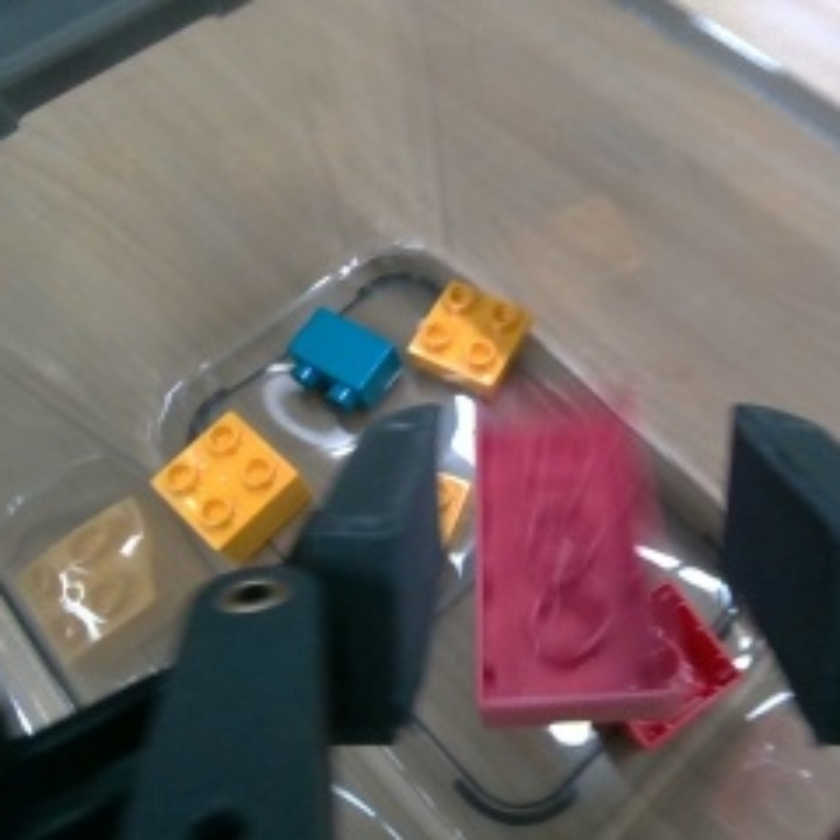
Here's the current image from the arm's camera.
Determine the physical width of the yellow brick located at [229, 484]. Report lengths in m.
approx. 0.031 meters
how wide would u say the blue brick located at [348, 362] is
Report lengths in m.
approx. 0.023 meters
How long is the blue brick located at [348, 362]? Report lengths in m.
approx. 0.033 meters
